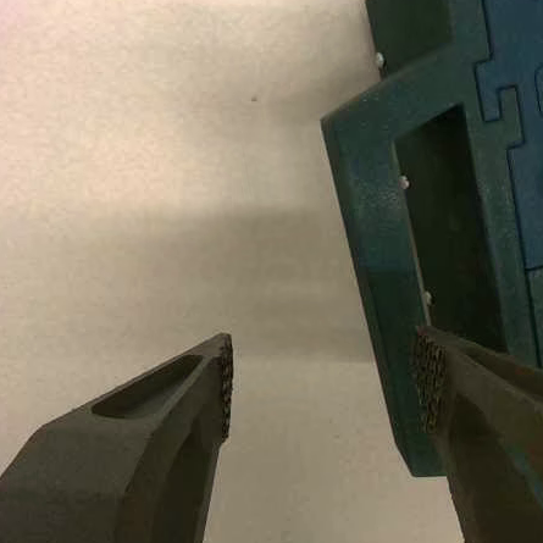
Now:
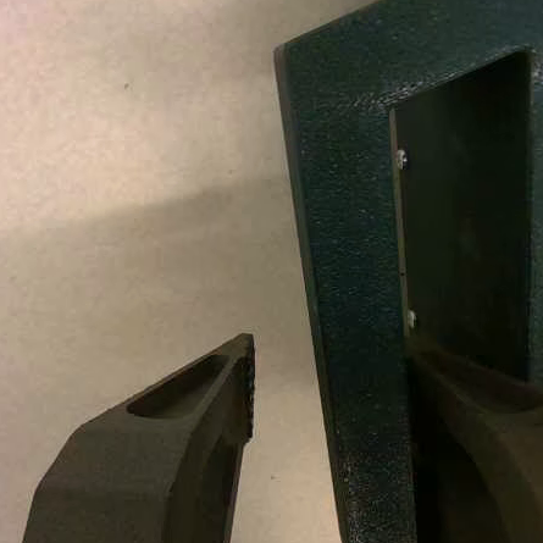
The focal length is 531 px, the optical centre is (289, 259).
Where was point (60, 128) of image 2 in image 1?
hidden
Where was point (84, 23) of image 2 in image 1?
hidden
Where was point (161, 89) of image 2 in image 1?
hidden
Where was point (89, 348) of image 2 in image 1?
[343, 310]
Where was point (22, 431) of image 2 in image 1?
[271, 363]
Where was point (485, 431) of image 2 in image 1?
on the gripper
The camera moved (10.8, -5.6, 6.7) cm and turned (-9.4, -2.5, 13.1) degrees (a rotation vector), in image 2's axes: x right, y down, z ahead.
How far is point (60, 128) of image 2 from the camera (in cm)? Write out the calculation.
Match in image 1: hidden, so can't triangulate
Depth by eye ≈ 16.1 cm
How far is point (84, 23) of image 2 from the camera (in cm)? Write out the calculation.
Match in image 1: hidden, so can't triangulate
Depth by eye ≈ 15.3 cm
